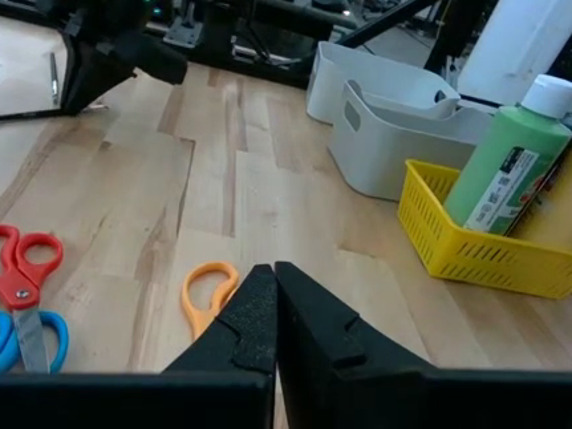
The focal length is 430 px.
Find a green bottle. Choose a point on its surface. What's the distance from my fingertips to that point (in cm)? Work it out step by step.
Where the fingertips would meet: at (270, 281), depth ≈ 11.0 cm
Green bottle: at (520, 148), depth ≈ 29.1 cm
Forward = object depth - fingertip depth = 29.1 - 11.0 = 18.1 cm
Right of the fingertips ≈ 18.8 cm
Down from the fingertips ≈ -5.9 cm
Distance = √(forward² + right² + down²) = √(18.1² + 18.8² + (-5.9)²) = 26.8 cm
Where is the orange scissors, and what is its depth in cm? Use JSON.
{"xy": [198, 315], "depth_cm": 25.3}
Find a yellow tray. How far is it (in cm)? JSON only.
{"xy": [490, 260], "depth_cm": 33.2}
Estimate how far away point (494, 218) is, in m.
0.318
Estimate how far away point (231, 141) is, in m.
0.480
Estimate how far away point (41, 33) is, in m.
0.641
